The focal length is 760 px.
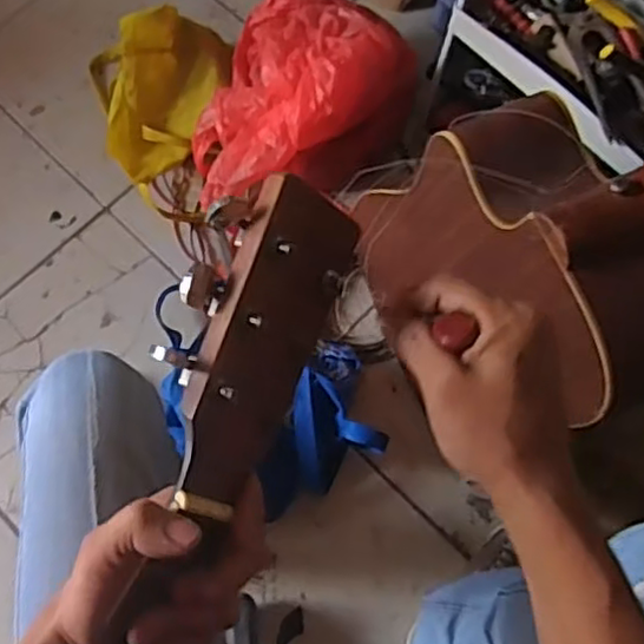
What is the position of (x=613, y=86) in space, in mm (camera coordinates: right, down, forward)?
(329, -272, 916)

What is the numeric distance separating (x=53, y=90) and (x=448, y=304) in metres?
1.006

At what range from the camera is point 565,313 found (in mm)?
618

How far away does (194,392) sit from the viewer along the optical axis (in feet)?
1.252

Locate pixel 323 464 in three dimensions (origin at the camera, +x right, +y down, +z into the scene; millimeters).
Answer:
(-4, 183, 989)

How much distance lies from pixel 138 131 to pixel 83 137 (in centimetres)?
15.0

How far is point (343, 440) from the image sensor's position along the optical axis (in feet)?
3.228

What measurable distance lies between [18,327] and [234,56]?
511 mm

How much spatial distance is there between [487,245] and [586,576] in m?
0.373

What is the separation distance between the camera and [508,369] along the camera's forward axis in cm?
38.4

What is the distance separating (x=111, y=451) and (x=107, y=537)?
7.04 inches

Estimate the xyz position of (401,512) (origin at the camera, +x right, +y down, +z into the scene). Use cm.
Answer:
(9.9, 25.4, 103.6)

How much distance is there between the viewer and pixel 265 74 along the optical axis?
3.270 feet

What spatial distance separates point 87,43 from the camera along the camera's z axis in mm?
1226

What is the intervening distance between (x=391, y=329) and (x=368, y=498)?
2.097ft

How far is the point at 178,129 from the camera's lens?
110.1 cm

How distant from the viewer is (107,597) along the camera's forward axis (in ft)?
1.208

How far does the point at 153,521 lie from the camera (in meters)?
0.360
